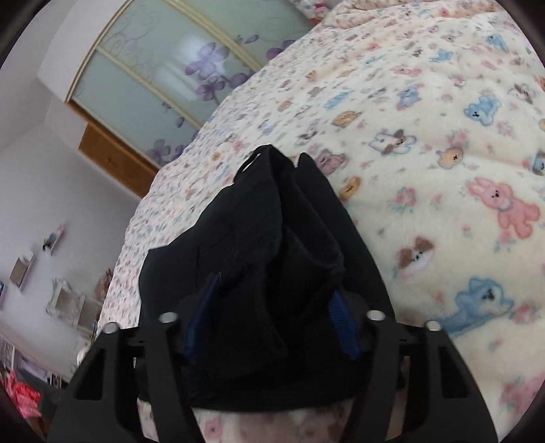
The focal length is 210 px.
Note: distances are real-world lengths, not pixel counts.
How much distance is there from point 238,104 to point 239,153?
2.158ft

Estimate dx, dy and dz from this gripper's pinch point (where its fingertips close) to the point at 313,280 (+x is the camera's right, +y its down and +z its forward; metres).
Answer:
(0.020, -0.006, -0.023)

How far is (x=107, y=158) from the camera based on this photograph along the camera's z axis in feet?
8.065

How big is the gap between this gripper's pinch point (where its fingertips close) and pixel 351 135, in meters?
0.164

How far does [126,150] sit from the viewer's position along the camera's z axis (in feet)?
6.393

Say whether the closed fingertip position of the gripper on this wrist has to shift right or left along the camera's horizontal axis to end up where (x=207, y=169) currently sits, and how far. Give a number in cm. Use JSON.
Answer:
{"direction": "left", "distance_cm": 16.7}

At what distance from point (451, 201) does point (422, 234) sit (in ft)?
0.096

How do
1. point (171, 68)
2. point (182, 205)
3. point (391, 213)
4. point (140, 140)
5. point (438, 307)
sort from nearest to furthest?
point (438, 307)
point (391, 213)
point (182, 205)
point (171, 68)
point (140, 140)

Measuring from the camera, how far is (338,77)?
30.0cm

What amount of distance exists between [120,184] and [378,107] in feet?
12.366

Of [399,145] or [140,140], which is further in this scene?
[140,140]

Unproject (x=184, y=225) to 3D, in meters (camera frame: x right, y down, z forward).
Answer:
(-0.188, 0.006, 0.418)

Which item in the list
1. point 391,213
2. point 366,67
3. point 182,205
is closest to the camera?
point 391,213

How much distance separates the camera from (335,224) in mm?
132

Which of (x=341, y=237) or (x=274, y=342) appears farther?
(x=341, y=237)

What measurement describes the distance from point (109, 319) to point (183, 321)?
2.552ft

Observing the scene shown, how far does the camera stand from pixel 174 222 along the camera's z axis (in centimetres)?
49.6

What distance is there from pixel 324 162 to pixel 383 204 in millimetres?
90

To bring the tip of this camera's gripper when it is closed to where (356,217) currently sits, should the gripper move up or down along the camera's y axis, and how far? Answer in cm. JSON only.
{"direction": "up", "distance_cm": 4.0}

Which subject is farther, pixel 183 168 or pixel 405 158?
pixel 183 168

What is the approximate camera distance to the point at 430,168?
0.114 m

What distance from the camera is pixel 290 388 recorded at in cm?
8.3

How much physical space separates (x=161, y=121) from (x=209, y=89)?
63.4 cm

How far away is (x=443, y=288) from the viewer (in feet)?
0.251

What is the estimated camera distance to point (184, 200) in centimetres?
51.8

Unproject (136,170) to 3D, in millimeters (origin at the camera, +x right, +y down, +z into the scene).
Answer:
(-2051, -775, 2618)

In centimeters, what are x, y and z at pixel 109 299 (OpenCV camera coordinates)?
(-66.9, 31.6, 62.6)
